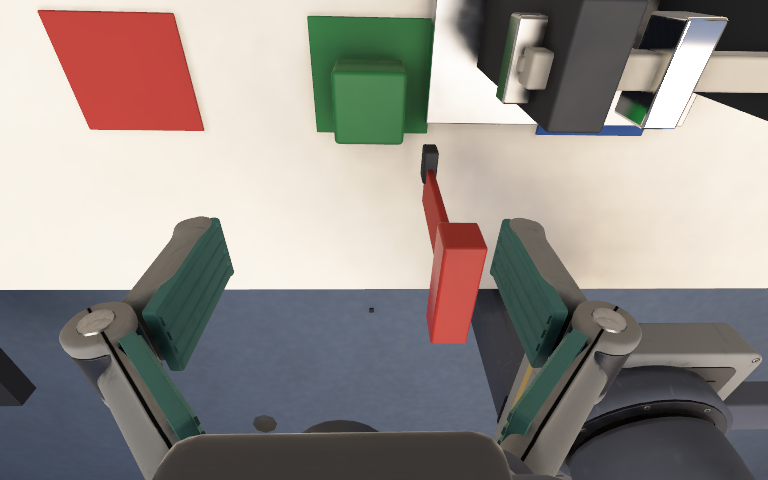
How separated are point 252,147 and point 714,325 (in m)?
0.426

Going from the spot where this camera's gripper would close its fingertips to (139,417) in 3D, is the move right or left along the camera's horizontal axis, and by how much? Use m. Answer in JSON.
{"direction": "left", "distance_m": 0.042}

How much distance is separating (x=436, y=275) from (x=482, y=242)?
0.035 m

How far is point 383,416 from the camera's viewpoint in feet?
7.025

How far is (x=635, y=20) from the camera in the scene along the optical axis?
0.166 meters

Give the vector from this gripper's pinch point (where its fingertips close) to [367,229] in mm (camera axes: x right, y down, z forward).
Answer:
(-12, -14, 308)

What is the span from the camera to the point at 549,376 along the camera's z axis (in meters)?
0.080

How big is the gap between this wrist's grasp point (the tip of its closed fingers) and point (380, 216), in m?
0.300

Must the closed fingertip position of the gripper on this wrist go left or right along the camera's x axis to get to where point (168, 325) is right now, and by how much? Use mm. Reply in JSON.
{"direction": "left", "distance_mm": 48}

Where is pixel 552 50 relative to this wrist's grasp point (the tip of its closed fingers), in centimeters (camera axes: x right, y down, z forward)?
(9.2, -9.7, 5.2)

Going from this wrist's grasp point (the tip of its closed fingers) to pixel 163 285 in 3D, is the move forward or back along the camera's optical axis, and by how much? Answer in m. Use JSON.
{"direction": "back", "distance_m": 0.037}

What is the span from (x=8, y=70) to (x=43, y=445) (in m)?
2.891

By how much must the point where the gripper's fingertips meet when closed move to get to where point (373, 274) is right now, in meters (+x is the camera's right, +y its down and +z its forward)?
(-0.006, 0.043, 0.350)

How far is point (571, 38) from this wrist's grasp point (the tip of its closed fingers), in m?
0.136

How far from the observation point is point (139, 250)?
1.490 feet

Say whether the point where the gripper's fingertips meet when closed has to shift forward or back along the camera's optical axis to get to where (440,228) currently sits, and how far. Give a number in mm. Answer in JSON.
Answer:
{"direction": "forward", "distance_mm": 78}

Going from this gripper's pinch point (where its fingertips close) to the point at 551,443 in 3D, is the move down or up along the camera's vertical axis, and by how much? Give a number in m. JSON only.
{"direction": "down", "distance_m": 0.039}

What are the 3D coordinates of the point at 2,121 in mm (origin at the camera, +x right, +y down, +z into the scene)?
(-367, -114, 361)

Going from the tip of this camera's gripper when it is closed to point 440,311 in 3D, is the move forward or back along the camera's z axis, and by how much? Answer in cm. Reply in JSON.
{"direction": "forward", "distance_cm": 9.0}

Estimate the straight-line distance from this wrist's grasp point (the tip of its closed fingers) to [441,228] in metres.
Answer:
0.087
